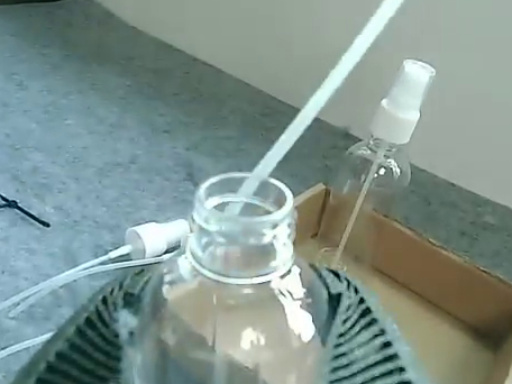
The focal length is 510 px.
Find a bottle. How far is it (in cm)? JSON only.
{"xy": [224, 352], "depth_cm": 9.6}
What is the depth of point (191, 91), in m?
0.531
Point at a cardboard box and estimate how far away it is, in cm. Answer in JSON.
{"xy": [471, 323], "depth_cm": 31.2}
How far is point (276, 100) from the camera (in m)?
0.549
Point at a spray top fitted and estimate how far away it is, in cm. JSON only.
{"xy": [395, 117], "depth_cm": 26.7}
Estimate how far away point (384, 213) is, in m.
0.292
